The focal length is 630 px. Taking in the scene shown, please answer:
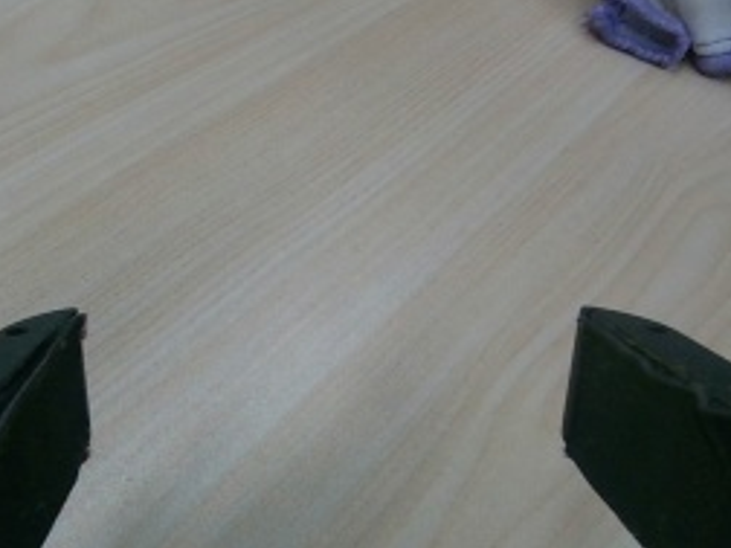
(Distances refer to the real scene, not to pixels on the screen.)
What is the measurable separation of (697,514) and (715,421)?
0.011 meters

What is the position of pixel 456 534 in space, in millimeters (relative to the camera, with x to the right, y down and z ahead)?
(18, 53, 130)

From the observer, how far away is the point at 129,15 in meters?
0.208

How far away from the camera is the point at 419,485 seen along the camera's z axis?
134 mm

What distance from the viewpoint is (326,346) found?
149 millimetres

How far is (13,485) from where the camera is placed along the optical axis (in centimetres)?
6.5

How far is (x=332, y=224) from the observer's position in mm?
172

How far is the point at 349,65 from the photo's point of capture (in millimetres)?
215

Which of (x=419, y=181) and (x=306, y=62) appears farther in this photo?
(x=306, y=62)

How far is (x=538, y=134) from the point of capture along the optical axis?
213mm

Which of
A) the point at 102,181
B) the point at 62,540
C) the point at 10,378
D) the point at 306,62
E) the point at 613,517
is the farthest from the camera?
the point at 306,62

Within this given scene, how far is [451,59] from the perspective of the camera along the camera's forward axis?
0.749 ft

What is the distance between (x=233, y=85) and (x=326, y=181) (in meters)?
0.048

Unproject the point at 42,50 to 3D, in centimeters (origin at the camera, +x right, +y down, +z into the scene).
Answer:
(-10.2, -7.1, 18.9)

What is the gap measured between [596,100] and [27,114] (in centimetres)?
18.6

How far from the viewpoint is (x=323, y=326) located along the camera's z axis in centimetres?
15.2

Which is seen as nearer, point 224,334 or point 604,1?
point 224,334

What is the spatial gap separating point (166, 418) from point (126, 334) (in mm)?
23

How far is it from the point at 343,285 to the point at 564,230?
2.74 inches

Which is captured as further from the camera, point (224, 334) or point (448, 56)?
point (448, 56)

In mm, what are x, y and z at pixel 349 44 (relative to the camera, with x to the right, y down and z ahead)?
(-6, -79, 222)

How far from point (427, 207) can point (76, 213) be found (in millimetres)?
96

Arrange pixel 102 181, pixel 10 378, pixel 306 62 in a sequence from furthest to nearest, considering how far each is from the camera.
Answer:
pixel 306 62
pixel 102 181
pixel 10 378
